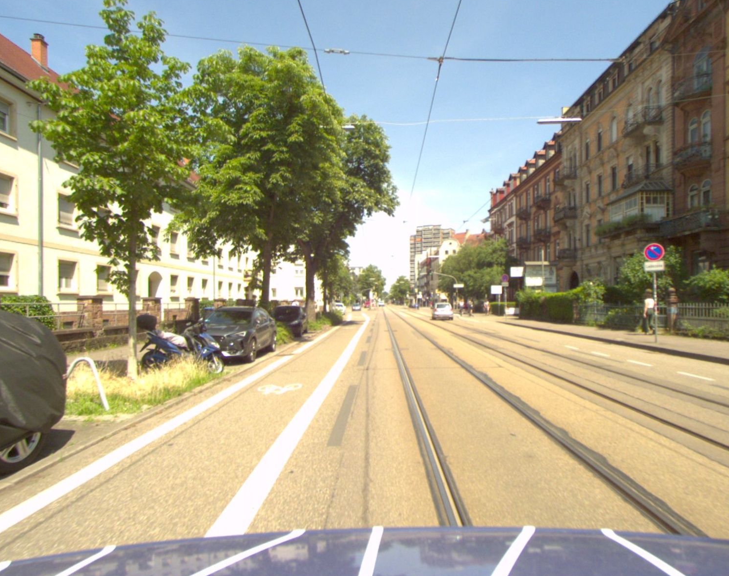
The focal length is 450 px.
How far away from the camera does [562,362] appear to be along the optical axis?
11.2 metres

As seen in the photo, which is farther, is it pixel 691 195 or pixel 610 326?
pixel 691 195

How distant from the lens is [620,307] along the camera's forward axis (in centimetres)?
2142

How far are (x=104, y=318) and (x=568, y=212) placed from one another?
1473 inches

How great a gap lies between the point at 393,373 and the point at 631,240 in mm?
23884

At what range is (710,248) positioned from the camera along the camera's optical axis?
2255 centimetres

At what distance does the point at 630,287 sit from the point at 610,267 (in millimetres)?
8324

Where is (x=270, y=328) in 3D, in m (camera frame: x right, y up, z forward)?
(-3.00, -1.36, 14.58)

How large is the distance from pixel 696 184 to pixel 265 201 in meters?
24.1

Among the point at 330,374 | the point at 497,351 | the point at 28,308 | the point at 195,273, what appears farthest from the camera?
the point at 195,273

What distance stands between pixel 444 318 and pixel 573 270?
14.4 metres

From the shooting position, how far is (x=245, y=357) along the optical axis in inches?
463

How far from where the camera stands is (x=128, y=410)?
711 cm

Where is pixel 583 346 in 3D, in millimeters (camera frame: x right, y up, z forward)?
(7876, -2111, 15619)

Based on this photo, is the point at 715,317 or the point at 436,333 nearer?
the point at 715,317

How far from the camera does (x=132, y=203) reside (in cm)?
769

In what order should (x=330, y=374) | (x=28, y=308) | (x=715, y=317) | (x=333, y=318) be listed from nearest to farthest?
(x=330, y=374)
(x=28, y=308)
(x=715, y=317)
(x=333, y=318)

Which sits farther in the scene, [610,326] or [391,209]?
[391,209]

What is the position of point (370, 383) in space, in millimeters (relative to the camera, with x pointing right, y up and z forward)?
(141, -1963, 9006)

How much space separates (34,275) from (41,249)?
3.99ft

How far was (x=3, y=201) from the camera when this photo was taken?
58.5ft

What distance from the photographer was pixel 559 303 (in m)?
28.5

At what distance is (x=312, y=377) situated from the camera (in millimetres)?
10206
